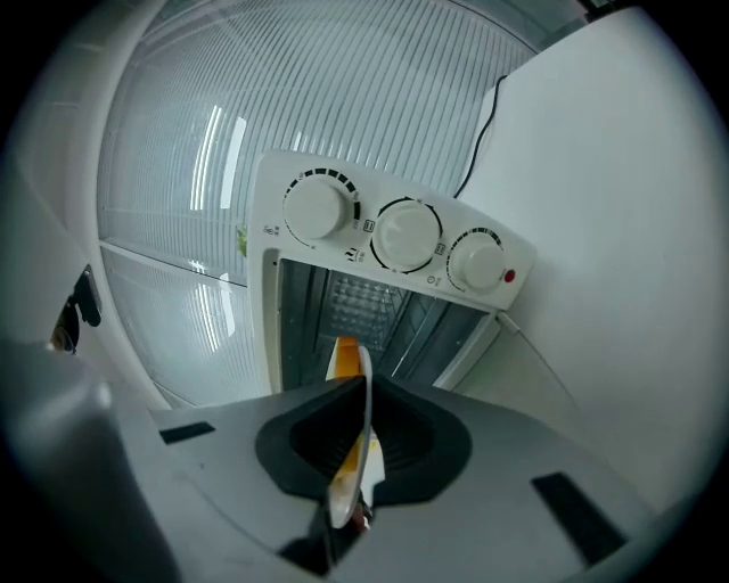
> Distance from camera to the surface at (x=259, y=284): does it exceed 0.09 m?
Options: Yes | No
Yes
